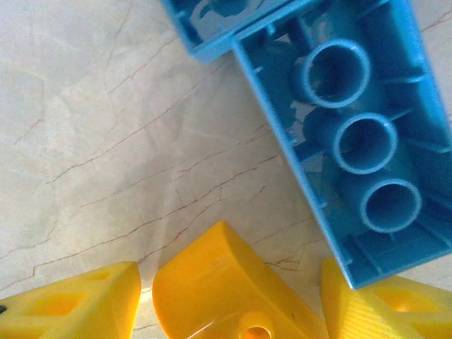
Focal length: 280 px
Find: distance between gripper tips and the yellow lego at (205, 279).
0.6in

